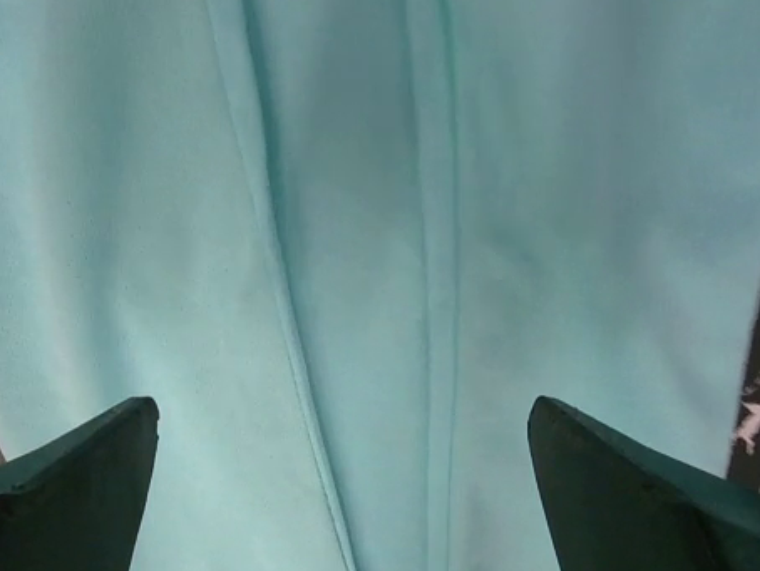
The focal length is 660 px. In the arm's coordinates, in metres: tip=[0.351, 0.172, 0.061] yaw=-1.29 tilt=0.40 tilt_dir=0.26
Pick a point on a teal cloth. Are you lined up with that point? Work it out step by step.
Teal cloth: at (359, 220)
Going straight down, the gripper lands at: (340, 322)
Gap right in the image: about 0.006 m
Gap up in the image: about 0.031 m
Image right, in the arm's axes = (cos(yaw), sin(yaw)) = (cos(-1.29), sin(-1.29)) = (0.277, -0.961)
Image up, in the arm's axes = (-sin(yaw), cos(yaw)) = (0.961, 0.277)
Move = gap right * image right + gap up * image up = 0.006 * (0.277, -0.961) + 0.031 * (0.961, 0.277) = (0.031, 0.003) m
New position = tip + move = (0.351, 0.172) + (0.031, 0.003) = (0.382, 0.175) m
Length of the move = sqrt(0.031^2 + 0.003^2) = 0.031 m
Lined up (within 0.02 m)? 0.031 >= 0.02, so no
